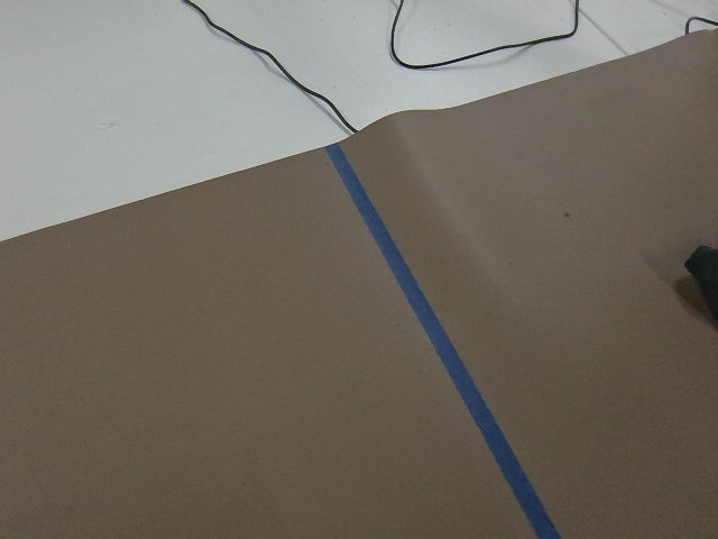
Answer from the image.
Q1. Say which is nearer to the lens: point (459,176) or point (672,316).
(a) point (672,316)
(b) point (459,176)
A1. (a) point (672,316)

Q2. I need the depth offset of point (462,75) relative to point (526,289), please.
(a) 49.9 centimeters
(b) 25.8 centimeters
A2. (b) 25.8 centimeters

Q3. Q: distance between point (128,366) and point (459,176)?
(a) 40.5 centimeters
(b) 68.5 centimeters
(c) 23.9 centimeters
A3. (c) 23.9 centimeters

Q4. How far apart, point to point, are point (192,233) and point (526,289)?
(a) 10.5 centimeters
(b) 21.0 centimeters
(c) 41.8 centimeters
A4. (b) 21.0 centimeters

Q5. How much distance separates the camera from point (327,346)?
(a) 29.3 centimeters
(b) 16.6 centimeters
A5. (a) 29.3 centimeters

